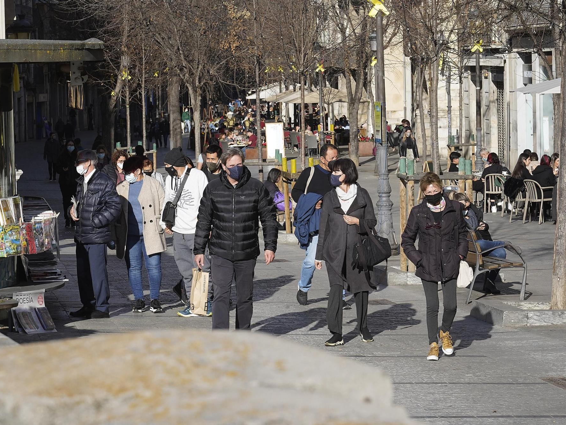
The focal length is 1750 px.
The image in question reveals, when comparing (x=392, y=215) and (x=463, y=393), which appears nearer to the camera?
(x=463, y=393)

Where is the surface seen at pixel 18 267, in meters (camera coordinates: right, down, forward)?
(-2.81, 0.58, 18.59)

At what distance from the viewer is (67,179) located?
123ft

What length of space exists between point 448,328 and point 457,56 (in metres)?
50.7

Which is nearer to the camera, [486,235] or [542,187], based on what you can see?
[486,235]

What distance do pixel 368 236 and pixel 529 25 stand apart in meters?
15.4

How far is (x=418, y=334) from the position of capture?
17432 mm

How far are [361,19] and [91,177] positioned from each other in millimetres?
54082

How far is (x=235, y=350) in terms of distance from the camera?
3.93 meters

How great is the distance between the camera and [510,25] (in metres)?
47.3

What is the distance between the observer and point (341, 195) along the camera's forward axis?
16.4 meters

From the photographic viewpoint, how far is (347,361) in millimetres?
4079

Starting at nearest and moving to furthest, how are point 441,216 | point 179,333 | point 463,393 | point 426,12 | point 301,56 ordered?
1. point 179,333
2. point 463,393
3. point 441,216
4. point 426,12
5. point 301,56

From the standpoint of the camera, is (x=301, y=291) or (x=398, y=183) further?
(x=398, y=183)

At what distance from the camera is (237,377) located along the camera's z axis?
12.2 feet

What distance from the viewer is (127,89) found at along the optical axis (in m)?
66.6

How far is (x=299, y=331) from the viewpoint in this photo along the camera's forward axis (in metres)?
17.6

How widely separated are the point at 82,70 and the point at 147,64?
175 ft

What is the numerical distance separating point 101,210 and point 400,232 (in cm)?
897

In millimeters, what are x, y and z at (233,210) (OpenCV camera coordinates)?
(-432, -17, 15255)

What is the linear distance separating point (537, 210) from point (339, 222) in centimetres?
2214

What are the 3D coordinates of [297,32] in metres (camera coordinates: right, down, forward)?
(0.47, -5.61, 54.66)

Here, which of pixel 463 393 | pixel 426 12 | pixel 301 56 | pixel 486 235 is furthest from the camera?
pixel 301 56
